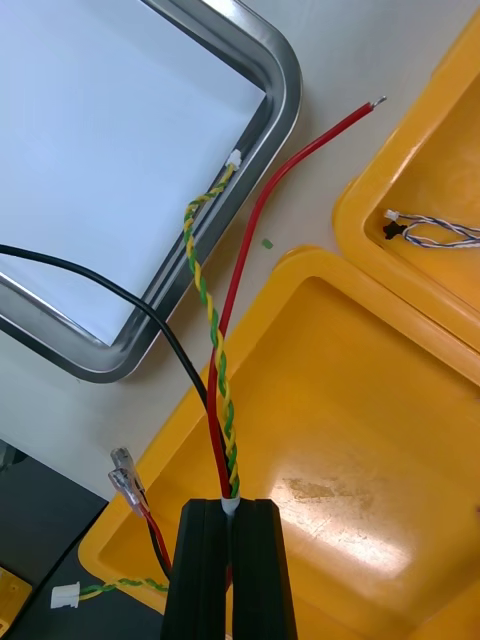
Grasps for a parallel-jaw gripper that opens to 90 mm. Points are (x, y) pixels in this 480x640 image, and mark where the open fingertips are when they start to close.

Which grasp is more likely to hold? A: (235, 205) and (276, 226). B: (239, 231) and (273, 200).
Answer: A

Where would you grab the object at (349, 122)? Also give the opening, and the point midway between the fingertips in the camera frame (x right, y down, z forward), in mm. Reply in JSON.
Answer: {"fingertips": [[261, 163], [295, 191]], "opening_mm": 28, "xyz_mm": [30, -89, 247]}

